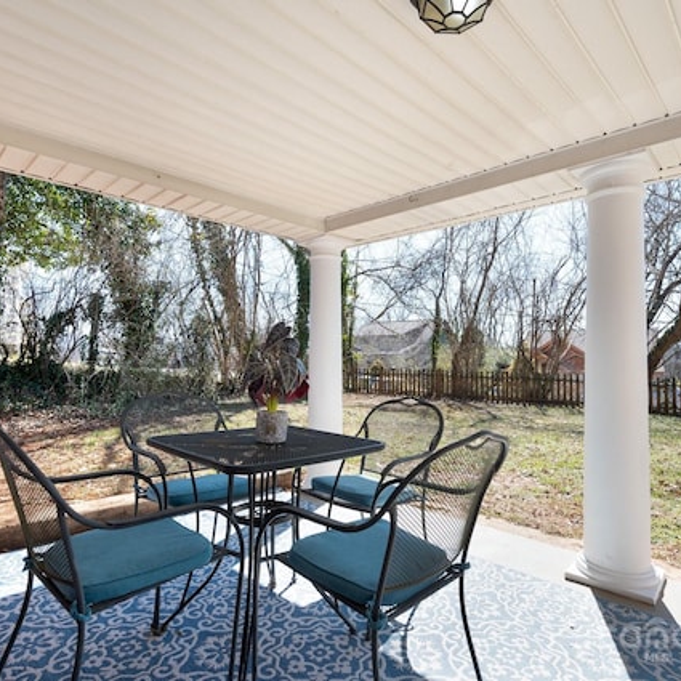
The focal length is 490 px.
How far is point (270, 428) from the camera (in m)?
2.41
